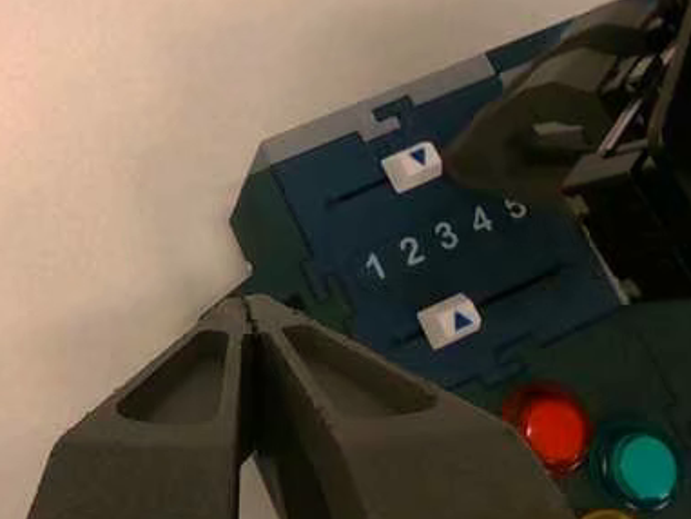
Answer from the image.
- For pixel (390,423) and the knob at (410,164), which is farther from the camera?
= knob at (410,164)
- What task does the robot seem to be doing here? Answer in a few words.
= Operating a slider on a task board
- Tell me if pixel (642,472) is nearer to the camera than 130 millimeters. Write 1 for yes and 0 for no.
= 0
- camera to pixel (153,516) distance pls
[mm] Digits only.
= 72
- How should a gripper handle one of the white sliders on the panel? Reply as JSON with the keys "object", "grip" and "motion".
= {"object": "white slider", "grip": "hold the raised cap lightly by its sides", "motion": "move it gently along its slot without lifting"}
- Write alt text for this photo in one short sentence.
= A gripper's jaws reach toward a dark blue panel with two white sliders, a row of numbers and colored buttons.
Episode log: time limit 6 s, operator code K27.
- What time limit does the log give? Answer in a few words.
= 6 s
